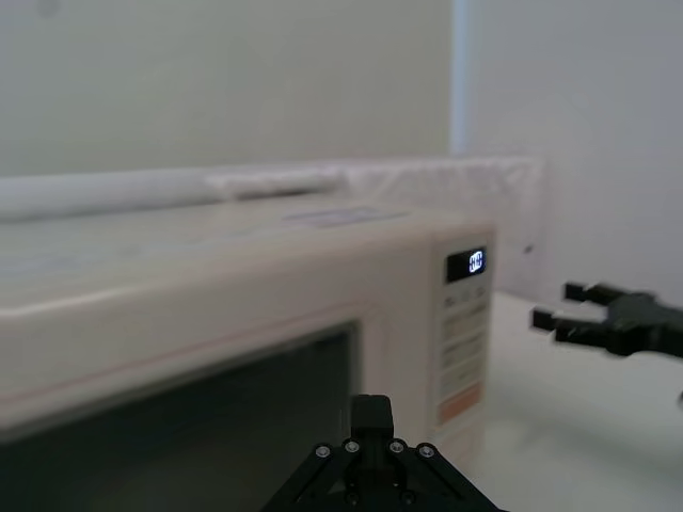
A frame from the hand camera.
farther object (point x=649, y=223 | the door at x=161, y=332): point x=649, y=223
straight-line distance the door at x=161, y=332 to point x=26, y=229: 246 mm
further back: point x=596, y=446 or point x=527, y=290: point x=527, y=290
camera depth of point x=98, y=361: 192 mm
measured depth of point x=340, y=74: 756 mm
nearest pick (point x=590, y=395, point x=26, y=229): point x=26, y=229
